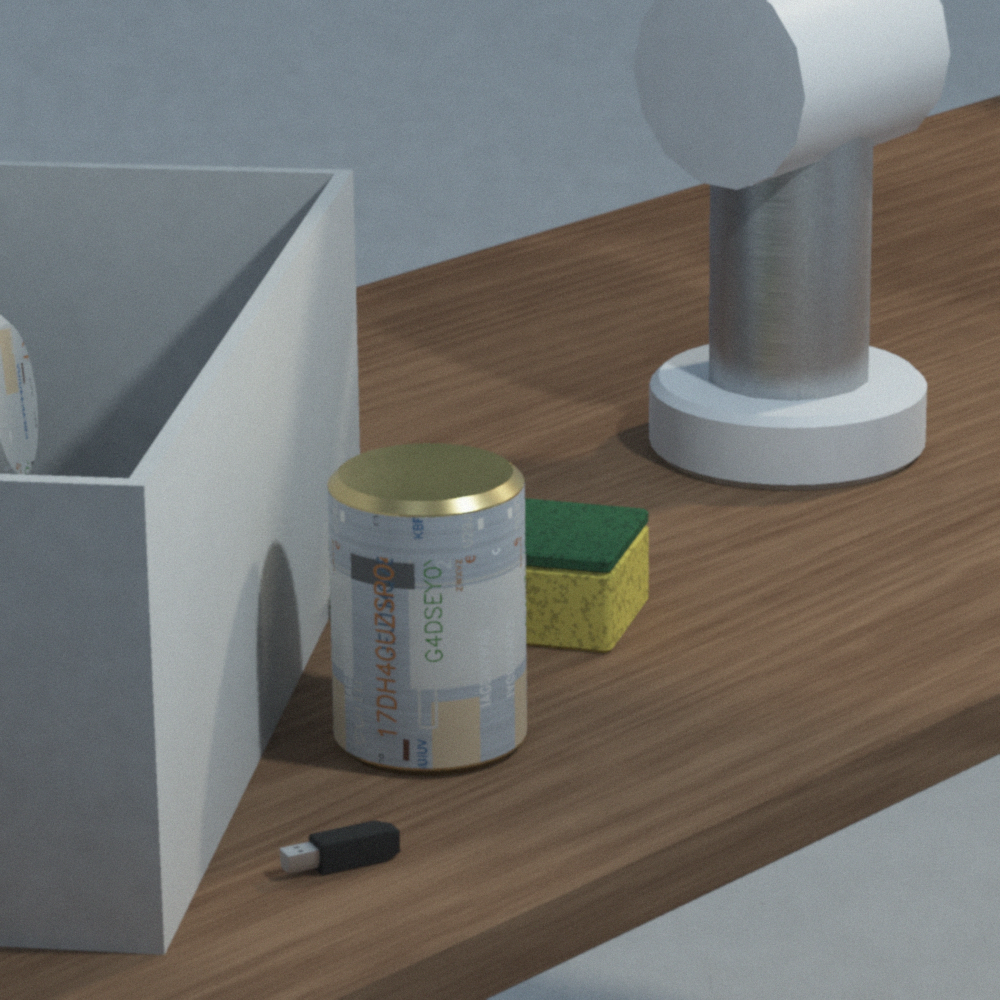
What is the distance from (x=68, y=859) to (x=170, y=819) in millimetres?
37

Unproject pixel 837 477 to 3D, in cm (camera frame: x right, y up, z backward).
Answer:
(15.2, 1.0, -182.2)

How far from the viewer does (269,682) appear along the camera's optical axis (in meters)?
1.558

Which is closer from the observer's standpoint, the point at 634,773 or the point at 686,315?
the point at 634,773

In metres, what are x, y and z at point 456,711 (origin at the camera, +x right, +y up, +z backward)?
(-0.016, -0.079, -1.516)

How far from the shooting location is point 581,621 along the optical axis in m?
1.639

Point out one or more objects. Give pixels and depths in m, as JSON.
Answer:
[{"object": "can", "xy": [428, 608], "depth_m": 1.500}]

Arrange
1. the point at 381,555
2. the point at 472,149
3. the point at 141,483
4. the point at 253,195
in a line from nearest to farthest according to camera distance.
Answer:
the point at 141,483 → the point at 381,555 → the point at 253,195 → the point at 472,149

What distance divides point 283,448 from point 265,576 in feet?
0.185

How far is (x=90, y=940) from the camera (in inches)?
54.68

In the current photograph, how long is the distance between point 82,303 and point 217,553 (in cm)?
30.9

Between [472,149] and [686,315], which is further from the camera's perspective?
[472,149]

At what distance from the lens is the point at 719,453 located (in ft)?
5.991

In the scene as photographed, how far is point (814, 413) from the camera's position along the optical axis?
181.8cm

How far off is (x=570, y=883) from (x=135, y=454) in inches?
15.58

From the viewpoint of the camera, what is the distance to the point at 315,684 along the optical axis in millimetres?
1615

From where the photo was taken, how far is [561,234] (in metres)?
2.224

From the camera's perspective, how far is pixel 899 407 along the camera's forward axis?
1.833m
